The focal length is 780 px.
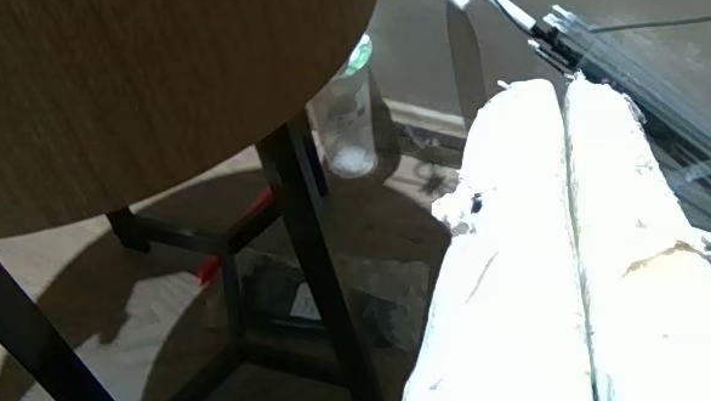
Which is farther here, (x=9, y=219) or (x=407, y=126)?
(x=407, y=126)

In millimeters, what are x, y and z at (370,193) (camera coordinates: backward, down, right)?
(-965, -8, 20)

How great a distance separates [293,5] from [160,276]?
23.68 inches

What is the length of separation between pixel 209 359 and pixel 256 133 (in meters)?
0.497

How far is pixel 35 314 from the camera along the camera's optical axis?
22.42 inches

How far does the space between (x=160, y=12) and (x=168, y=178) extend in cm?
9.3

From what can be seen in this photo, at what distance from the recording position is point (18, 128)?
354 mm

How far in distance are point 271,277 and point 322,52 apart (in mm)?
505

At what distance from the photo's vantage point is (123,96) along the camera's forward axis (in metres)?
0.361

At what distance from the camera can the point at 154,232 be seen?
3.063 feet

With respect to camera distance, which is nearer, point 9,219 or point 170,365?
point 9,219

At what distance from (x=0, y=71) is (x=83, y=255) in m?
0.671

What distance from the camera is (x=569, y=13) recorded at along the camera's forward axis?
683mm

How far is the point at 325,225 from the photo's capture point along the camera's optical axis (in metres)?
0.952

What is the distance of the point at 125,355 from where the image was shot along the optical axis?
88.4 centimetres

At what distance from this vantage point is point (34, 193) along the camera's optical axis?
15.17 inches

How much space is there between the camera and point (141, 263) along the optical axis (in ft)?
3.115

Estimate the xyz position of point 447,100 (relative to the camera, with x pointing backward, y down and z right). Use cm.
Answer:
(-90.4, -11.6, 10.7)

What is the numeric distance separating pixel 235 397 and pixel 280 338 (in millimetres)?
70

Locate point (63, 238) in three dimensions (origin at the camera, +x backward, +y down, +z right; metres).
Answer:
(-0.987, 0.043, -0.335)
